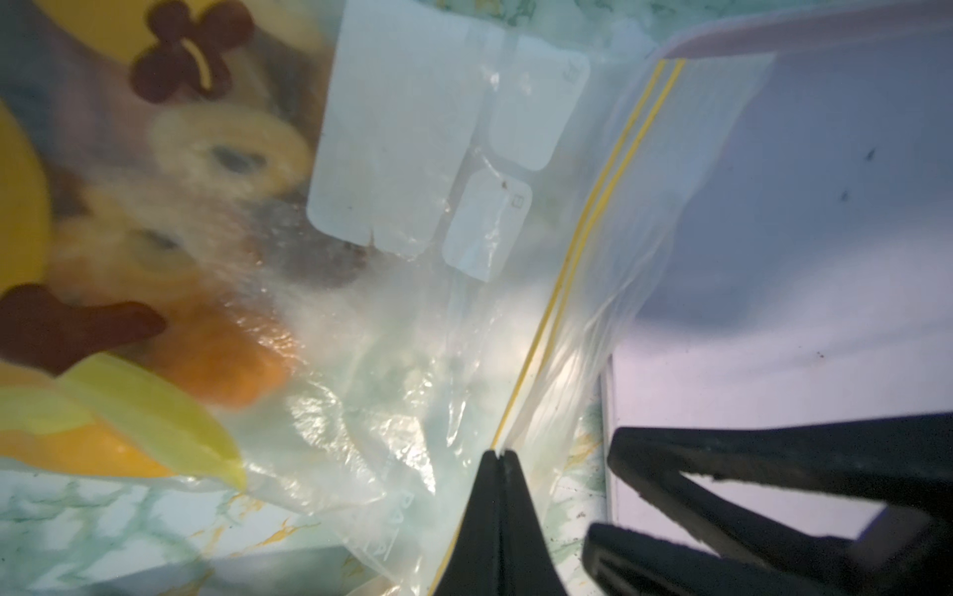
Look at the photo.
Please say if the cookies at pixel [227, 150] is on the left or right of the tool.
Left, I think.

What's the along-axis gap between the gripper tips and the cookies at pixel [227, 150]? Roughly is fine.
Looks like 40mm.

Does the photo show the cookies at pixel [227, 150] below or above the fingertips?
The cookies at pixel [227, 150] appears above the fingertips in the photo.

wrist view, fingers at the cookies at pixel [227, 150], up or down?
Up.

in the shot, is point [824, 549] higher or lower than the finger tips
Point [824, 549] is lower in the shot.

